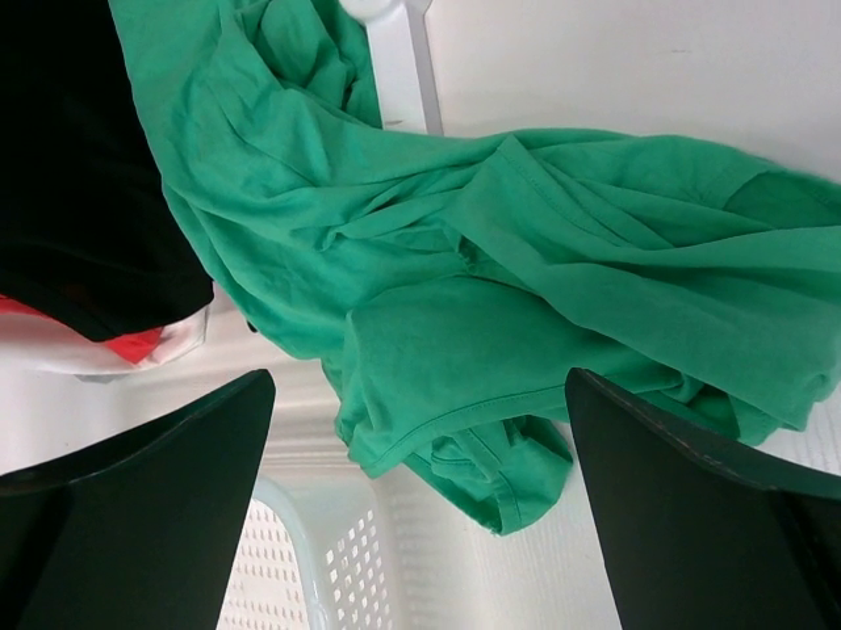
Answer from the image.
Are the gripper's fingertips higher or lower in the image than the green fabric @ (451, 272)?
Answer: In the image, the gripper's fingertips appear lower than the green fabric @ (451, 272).
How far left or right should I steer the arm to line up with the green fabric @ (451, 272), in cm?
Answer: 1.6 cm to the right, roughly.
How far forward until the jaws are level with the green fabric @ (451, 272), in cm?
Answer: 10.8 cm or so.
